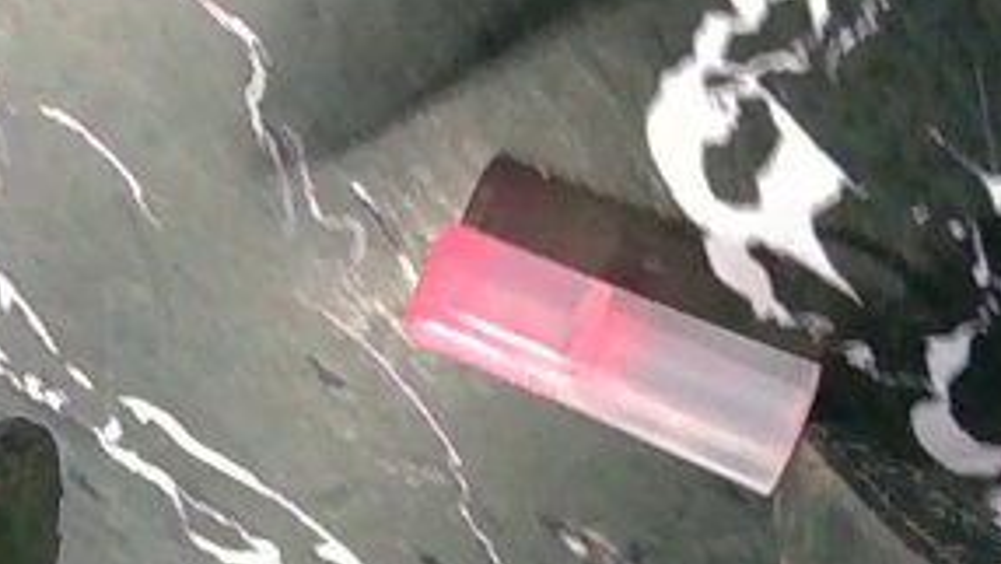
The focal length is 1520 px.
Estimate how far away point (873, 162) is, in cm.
13.2
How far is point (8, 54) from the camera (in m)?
0.160
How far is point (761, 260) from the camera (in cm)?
14.2
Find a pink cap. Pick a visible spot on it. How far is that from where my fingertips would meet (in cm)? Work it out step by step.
Where the fingertips would meet: pixel (408, 455), depth ≈ 14.9 cm
Pink cap: pixel (698, 390), depth ≈ 14.1 cm
Forward = object depth - fingertip depth = 14.1 - 14.9 = -0.8 cm
Right of the fingertips ≈ 2.7 cm
Down from the fingertips ≈ -0.7 cm
Total distance = √(forward² + right² + down²) = √((-0.8)² + 2.7² + (-0.7)²) = 2.9 cm
